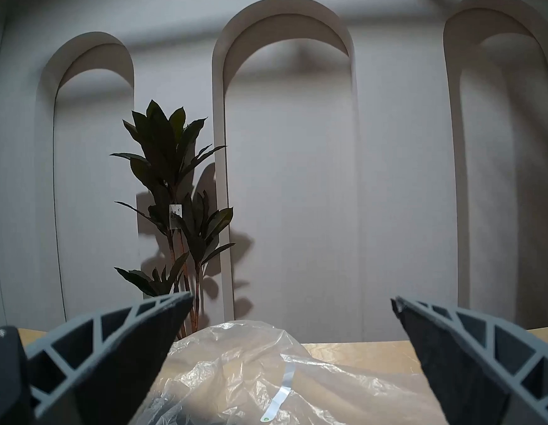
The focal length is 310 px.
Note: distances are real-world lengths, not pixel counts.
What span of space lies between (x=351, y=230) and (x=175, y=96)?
1281 mm

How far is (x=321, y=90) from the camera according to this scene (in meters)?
1.778

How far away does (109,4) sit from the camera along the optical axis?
177.7cm

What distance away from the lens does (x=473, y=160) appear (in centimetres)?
165.1

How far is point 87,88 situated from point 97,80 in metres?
0.090

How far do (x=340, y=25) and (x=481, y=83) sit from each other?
913 millimetres

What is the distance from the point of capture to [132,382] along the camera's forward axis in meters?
0.078

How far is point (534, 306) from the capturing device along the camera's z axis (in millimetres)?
1602

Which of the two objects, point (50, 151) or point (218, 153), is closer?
point (218, 153)

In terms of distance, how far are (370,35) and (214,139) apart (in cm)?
102.5

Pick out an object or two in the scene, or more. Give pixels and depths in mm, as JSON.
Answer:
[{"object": "white tape strip", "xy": [282, 391], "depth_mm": 297}, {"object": "wrapping", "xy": [244, 371], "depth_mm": 313}]

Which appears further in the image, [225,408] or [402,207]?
[402,207]

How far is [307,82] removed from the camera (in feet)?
5.873

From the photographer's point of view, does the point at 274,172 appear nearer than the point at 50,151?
Yes

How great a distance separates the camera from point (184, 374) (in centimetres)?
30.0

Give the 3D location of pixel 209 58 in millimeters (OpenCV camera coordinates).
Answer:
(-370, -866, 1681)

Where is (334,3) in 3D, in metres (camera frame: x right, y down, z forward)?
(0.325, -1.157, 1.568)

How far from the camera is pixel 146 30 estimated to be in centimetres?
173.6
